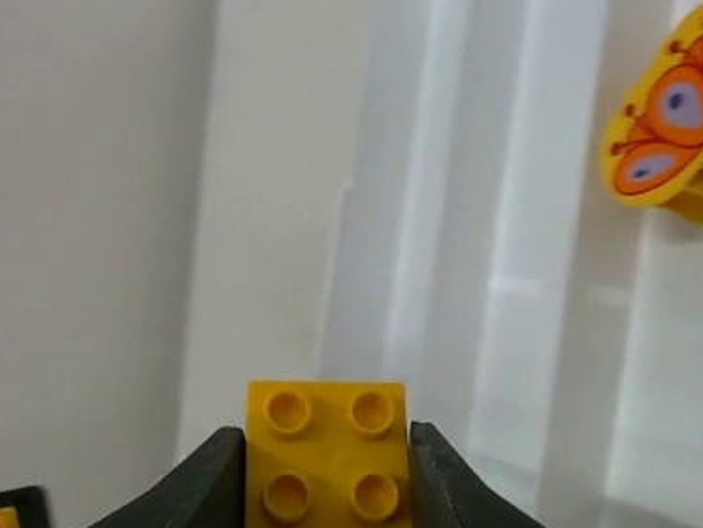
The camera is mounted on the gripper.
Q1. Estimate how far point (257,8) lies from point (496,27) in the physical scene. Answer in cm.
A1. About 40.5 cm.

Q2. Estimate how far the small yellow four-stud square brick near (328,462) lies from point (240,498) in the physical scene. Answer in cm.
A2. About 1.8 cm.

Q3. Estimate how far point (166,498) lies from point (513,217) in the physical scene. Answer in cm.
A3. About 24.5 cm.

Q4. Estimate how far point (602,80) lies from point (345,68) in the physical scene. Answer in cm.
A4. About 27.3 cm.

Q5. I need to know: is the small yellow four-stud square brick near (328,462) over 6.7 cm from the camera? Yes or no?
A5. yes

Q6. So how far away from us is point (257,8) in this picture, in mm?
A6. That's 687 mm.

